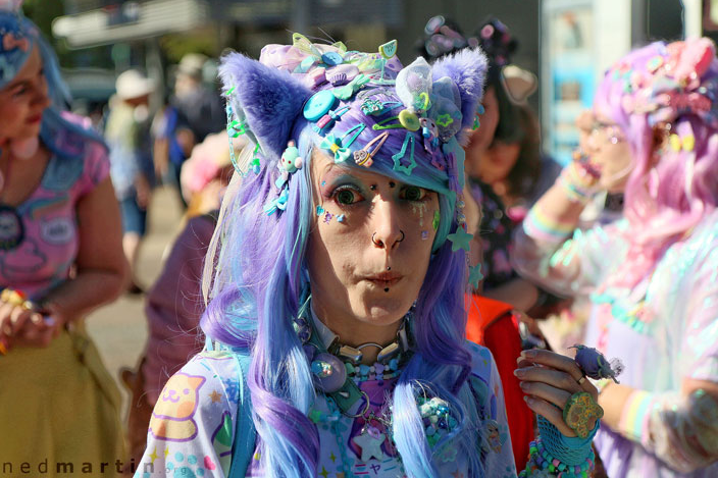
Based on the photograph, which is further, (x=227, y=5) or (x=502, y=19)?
(x=227, y=5)

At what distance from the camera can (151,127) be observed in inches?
483

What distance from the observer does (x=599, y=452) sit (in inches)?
117

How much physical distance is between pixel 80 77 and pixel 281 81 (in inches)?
1242

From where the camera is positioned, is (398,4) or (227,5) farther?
(227,5)

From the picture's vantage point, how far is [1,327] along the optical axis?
281 centimetres

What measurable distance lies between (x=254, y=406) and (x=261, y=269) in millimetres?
257

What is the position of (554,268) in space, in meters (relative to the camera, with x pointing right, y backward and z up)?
(0.70, -3.37, -0.11)

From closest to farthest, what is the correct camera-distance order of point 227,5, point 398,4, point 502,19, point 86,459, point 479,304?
1. point 479,304
2. point 86,459
3. point 502,19
4. point 398,4
5. point 227,5

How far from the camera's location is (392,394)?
1758 mm

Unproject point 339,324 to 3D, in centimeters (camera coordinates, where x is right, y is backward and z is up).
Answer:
(-4, -176, -16)

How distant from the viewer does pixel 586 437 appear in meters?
1.77

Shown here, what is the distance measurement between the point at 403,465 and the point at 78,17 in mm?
26263

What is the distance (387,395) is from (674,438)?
1.24m

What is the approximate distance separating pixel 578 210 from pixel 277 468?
2.18 metres

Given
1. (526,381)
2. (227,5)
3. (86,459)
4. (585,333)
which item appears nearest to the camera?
(526,381)

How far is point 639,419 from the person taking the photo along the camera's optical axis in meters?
2.69

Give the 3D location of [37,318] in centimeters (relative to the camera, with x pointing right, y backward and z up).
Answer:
(-99, -288, -25)

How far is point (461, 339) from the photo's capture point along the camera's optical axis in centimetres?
185

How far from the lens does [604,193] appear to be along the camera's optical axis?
14.6 ft

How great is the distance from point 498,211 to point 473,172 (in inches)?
10.4

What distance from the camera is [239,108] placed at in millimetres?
1704

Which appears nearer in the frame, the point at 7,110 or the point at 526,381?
the point at 526,381
